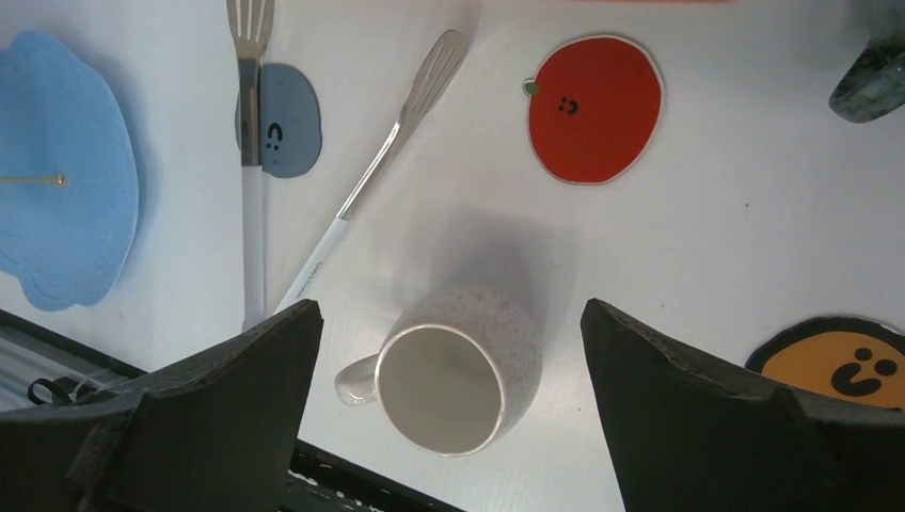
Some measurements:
[request] In terms of the image's left and right, which way does the cream mug go to reach the red coaster at (594, 90)?
[reply] Right.
[request] Is the red coaster at (594, 90) less than 20 cm wide from edge to edge? Return a boolean.
[reply] True
[request] in the photo, does the cream mug have to go down or up to get to the red coaster at (594, 90)?
[reply] Up.
